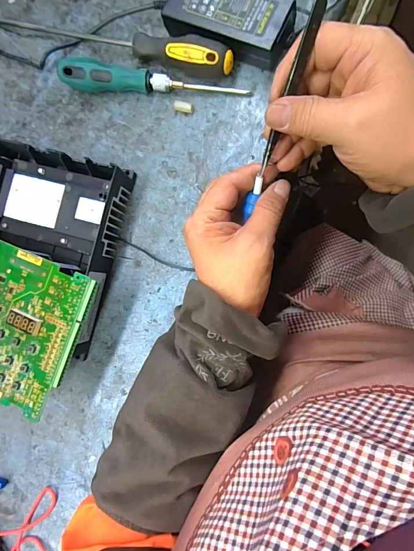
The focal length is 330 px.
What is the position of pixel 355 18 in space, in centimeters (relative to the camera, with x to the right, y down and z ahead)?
(16.4, -28.2, 36.9)

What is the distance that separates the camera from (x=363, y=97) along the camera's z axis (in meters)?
0.207

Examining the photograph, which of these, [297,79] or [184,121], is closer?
[297,79]

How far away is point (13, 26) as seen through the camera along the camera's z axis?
421 millimetres

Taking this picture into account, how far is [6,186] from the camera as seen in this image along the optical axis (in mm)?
359

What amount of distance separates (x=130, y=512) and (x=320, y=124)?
32.4 cm

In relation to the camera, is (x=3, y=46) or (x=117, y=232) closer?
(x=117, y=232)

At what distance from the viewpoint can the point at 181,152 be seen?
36.7 centimetres

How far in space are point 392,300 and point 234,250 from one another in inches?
14.95

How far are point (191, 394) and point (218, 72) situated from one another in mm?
312

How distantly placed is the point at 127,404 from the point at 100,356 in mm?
80

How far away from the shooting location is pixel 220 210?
26.7cm

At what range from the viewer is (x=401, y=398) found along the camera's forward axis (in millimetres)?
209

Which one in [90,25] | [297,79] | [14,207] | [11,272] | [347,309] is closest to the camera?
[297,79]

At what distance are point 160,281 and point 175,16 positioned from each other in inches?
10.63

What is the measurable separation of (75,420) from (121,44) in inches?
16.72

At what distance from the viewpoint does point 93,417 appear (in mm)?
363

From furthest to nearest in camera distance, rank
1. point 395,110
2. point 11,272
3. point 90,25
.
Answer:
point 90,25, point 11,272, point 395,110

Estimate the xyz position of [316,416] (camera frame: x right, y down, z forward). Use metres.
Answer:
(0.070, 0.090, 0.208)

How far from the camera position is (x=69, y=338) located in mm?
302

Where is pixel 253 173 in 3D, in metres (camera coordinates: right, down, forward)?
(0.038, -0.084, 0.277)

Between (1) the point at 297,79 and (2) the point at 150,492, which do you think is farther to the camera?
(2) the point at 150,492

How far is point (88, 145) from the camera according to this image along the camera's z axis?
1.270 feet
